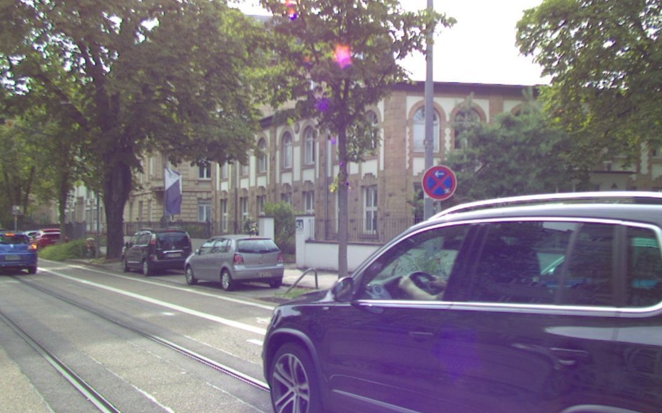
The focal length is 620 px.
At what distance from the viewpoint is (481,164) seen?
21870mm

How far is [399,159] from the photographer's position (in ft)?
91.2

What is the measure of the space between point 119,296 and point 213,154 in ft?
33.5

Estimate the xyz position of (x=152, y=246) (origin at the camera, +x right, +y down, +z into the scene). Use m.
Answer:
(-6.15, 1.37, 21.61)

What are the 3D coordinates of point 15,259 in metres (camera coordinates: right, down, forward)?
(-10.16, 1.66, 20.32)

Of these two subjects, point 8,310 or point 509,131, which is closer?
point 8,310

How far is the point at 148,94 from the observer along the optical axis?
27876 millimetres

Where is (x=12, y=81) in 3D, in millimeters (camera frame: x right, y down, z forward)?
(-13853, -5263, 27620)

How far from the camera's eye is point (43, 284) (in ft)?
60.3

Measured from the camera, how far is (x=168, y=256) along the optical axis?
21533mm

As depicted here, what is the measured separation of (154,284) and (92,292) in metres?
3.56

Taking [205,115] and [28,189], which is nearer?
[205,115]

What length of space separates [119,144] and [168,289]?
39.0 ft

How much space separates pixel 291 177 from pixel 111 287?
18736mm

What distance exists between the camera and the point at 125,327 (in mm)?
9776

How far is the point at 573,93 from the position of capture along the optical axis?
24181 mm

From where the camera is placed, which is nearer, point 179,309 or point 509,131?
point 179,309

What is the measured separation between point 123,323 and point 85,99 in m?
19.0

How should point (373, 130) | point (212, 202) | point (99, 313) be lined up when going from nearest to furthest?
point (99, 313) → point (373, 130) → point (212, 202)

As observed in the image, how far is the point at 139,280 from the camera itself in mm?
21145

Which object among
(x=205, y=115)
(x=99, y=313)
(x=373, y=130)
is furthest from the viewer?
(x=205, y=115)

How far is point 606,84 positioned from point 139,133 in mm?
18480

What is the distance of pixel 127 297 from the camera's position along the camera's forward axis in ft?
47.6
